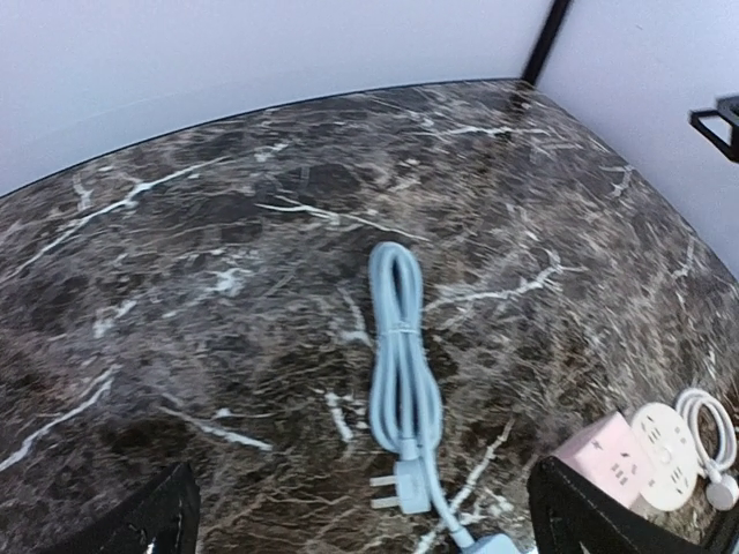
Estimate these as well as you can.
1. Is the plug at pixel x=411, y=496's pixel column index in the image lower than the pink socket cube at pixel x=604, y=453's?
yes
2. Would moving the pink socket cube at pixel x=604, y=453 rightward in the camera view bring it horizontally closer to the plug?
no
